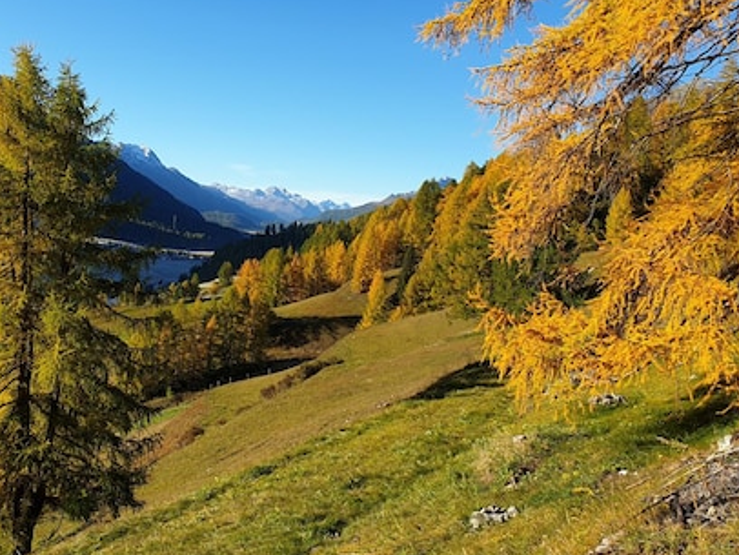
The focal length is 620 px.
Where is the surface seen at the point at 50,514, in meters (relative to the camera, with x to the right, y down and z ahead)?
(-10.48, 7.73, 19.83)

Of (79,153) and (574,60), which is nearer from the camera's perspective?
(574,60)

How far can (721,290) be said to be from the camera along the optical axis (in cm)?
882

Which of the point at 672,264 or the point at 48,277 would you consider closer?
the point at 672,264

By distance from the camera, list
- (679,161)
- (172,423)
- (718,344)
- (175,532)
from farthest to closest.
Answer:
1. (172,423)
2. (175,532)
3. (679,161)
4. (718,344)

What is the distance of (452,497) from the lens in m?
13.8

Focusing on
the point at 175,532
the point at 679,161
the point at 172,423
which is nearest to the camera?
the point at 679,161

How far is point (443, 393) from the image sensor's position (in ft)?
102

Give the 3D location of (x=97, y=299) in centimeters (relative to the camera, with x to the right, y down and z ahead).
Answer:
(-844, 68, 1851)

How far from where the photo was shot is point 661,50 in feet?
27.6

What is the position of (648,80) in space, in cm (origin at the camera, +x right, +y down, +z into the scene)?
(387, -277, 901)

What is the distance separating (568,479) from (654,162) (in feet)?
19.9

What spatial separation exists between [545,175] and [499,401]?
1577 centimetres

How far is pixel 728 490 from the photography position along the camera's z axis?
737cm

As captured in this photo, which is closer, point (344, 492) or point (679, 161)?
point (679, 161)

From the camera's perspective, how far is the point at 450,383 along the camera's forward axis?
34.2m

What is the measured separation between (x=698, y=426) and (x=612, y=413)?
13.3 feet

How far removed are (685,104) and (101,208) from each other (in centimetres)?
1583

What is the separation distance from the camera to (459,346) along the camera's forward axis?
169 feet

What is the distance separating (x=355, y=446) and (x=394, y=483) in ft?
18.6

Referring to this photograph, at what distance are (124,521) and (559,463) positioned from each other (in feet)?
42.2

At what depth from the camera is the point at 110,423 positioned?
19288mm

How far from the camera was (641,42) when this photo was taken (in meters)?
8.28
